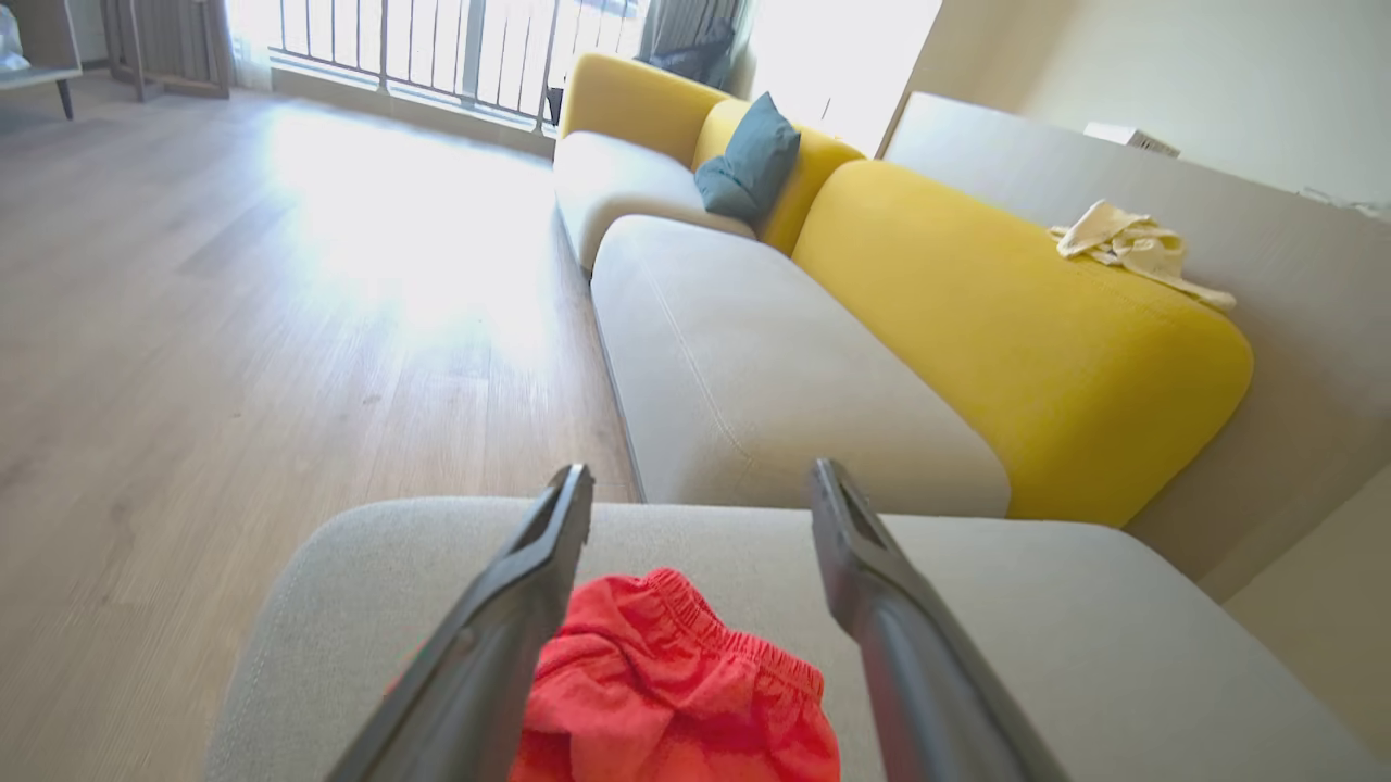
If a marble started at the yellow backrest at <1011, 315> and rolled straight toward the left edge of the photo, would it cross the photo's centre line?
=> yes
Would a student be correct in claiming the camera is closer to the yellow backrest at <1011, 315> than to the clothing at <674, 694>?
=> no
Does the yellow backrest at <1011, 315> appear somewhere other than left of the photo's centre?
=> yes
In a re-render with exponential distance fog, which would show stronger contrast, the yellow backrest at <1011, 315> or the clothing at <674, 694>?
=> the clothing
